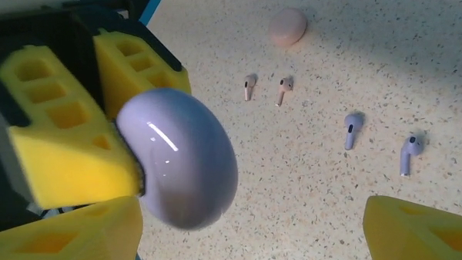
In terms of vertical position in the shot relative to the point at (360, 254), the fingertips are further up.
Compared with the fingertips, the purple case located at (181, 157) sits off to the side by 20 mm left.
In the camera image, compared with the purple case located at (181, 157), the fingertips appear lower.
